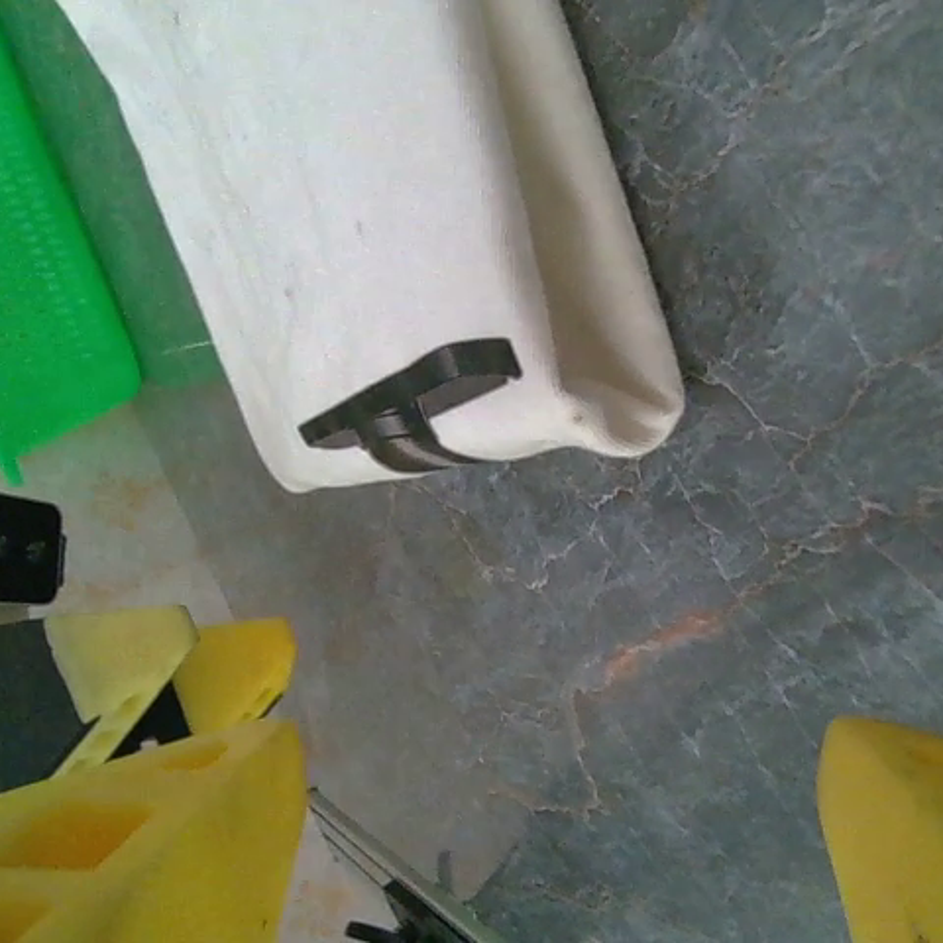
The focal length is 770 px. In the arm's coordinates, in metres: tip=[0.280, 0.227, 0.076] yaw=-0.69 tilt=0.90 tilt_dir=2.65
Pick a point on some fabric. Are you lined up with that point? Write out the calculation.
Fabric: at (386, 185)
Where the gripper would land if lowered straight down: (843, 551)
Error right in the image ≈ -0.090 m
Error up in the image ≈ 0.043 m
Image right, in the arm's axes = (cos(yaw), sin(yaw)) = (cos(-0.69), sin(-0.69)) = (0.771, -0.637)
Image up, in the arm's axes = (-sin(yaw), cos(yaw)) = (0.637, 0.771)
Move = error right × image right + error up × image up = -0.090 × (0.771, -0.637) + 0.043 × (0.637, 0.771) = (-0.042, 0.090) m
Target = tip + move = (0.280, 0.227) + (-0.042, 0.090) = (0.238, 0.317) m
Length of the move = √((-0.042)² + 0.090²) = 0.099 m
Lined up (within 0.02 m)? 0.099 ≥ 0.02, so no
